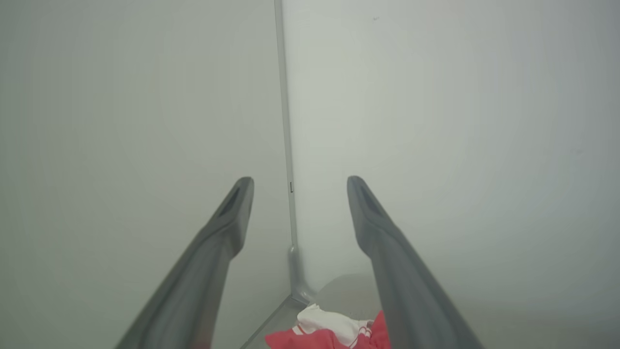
Looking at point <56, 198> and point <510, 85>, the camera sits closer to point <56, 198>.
The distance between the lens and point <244, 329> is 651 mm.
The distance from point <561, 301> to point <510, 85> is 471 mm.
The segment joining point <405, 253> and point <134, 38> has a length of 510 mm.
Of point <561, 301> and point <405, 253>, the one sitting further away is point <561, 301>.
The distance between the lens and point <134, 38> is 382 mm.
From the viewpoint of this photo, point <316, 71> is 678 mm away.
